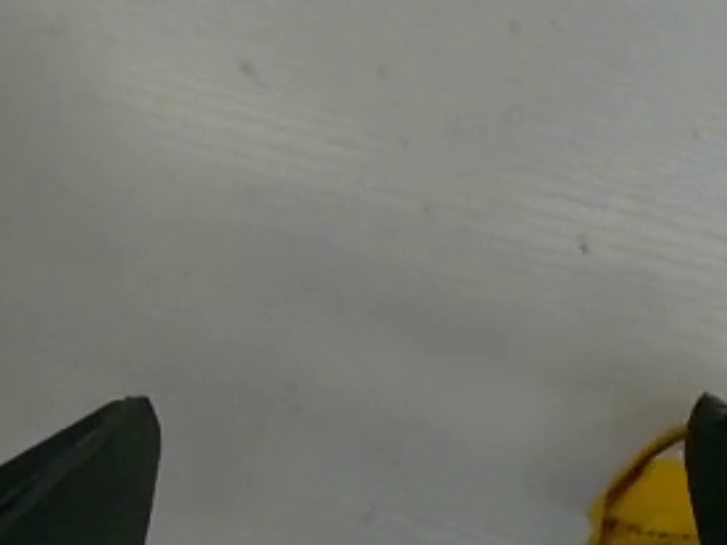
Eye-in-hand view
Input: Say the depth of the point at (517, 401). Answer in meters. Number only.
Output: 0.281
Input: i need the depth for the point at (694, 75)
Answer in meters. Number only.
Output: 0.272
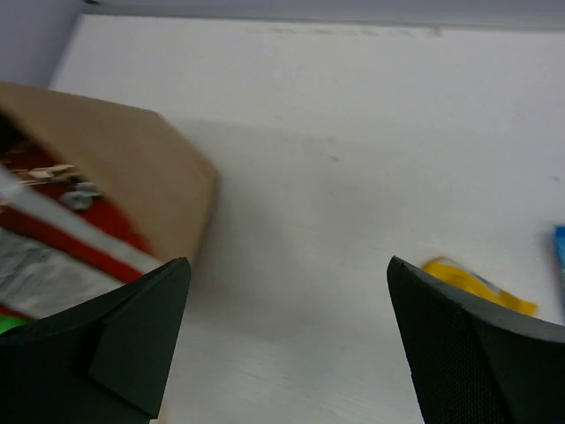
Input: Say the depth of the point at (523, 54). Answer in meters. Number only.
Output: 0.415
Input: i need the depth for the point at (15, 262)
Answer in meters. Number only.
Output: 0.246
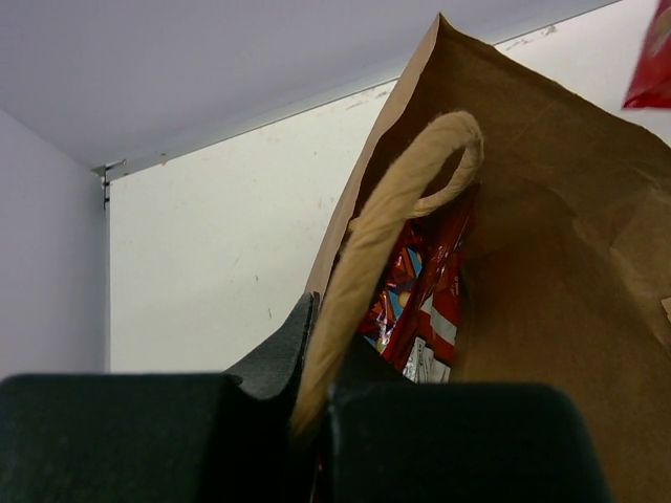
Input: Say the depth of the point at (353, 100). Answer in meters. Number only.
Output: 0.559
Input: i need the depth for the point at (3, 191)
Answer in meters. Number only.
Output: 0.470
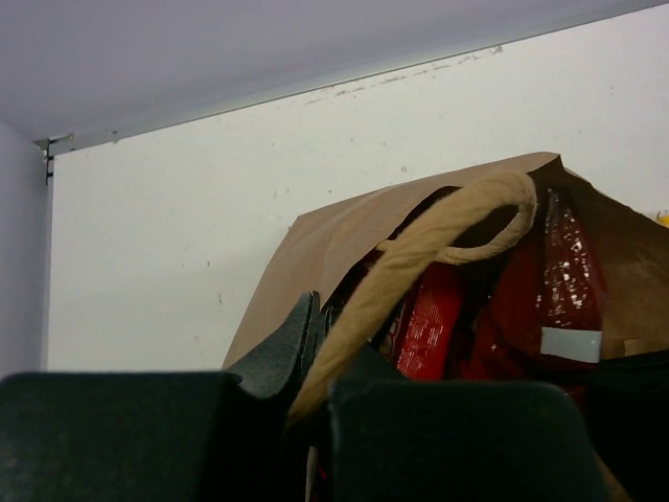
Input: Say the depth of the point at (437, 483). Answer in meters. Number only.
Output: 0.032
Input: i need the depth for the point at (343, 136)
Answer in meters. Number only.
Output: 0.545
